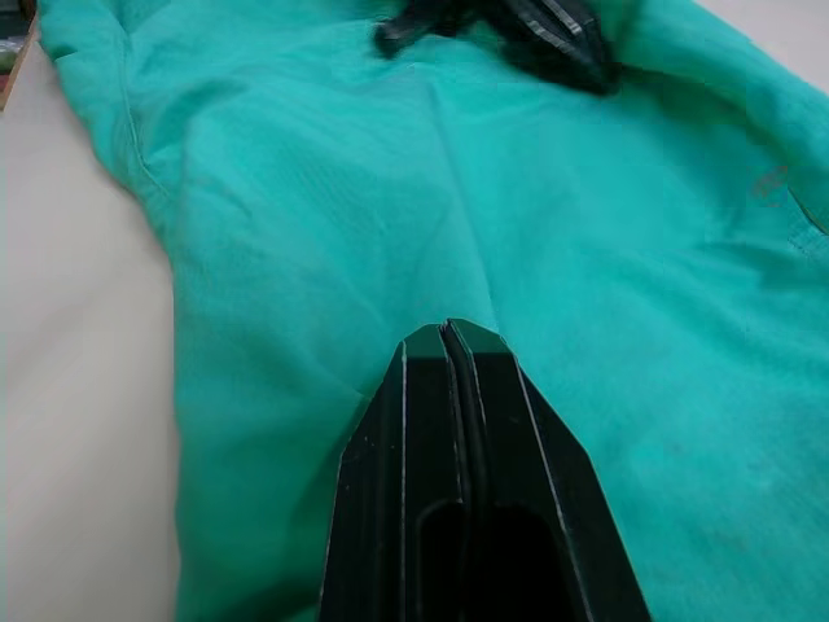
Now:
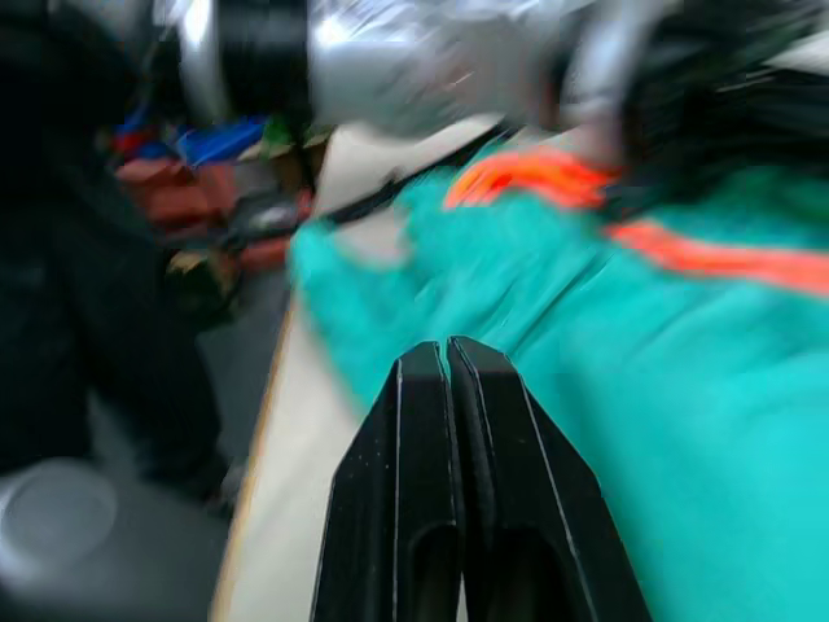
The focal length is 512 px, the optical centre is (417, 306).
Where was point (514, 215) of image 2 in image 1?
[273, 24]
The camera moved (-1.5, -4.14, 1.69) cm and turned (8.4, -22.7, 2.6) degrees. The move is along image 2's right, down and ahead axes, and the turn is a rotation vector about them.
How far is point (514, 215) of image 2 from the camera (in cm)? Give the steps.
Match in image 1: (273, 24)
Lens distortion: small
With the camera's turn undone = (273, 24) rotated by (-8.4, 22.7, -2.6) degrees = (473, 125)
Shift in y = 125 - 215 = -90 px
Pixels from centre = 125 - 306 = -181 px
Depth = (focal length · move down - pixels from centre · move ahead) / shift = (512 · (-4.14) - (-181) · 1.69) / (-90) = (-2119.68 - (-305.89)) / (-90) = -1813.79 / (-90) = 20.2 cm
